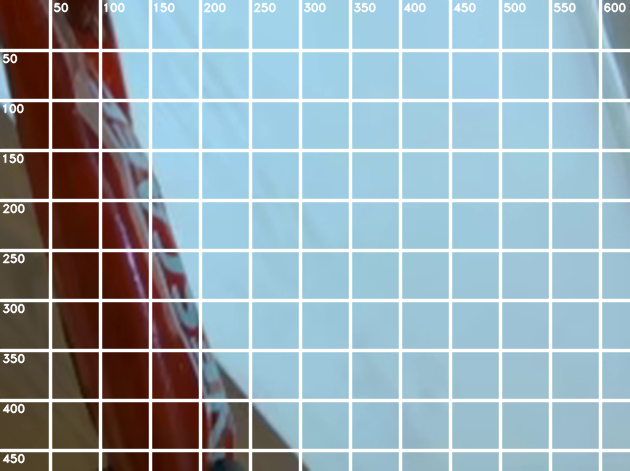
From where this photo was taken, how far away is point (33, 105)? The image puts point (33, 105) at a depth of 0.083 m.
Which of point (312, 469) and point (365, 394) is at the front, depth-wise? The nearer to the camera, of point (312, 469) and point (365, 394), is point (365, 394).
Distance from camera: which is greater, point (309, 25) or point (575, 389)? From the camera's viewpoint, the farther of point (309, 25) and point (575, 389) is point (575, 389).
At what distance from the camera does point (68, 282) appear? Seen from the camera, point (68, 282) lies at a depth of 0.083 m.
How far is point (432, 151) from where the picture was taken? Looking through the camera, point (432, 151) is about 0.535 m away.
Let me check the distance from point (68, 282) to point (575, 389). Measured in 3D, the distance from point (68, 282) to point (575, 389) is 0.660 m.
